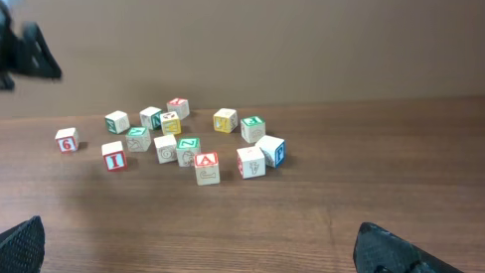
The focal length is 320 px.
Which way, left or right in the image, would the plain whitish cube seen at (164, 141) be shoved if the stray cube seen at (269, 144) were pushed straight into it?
left
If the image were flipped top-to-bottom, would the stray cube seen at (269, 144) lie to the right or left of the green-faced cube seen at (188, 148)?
right
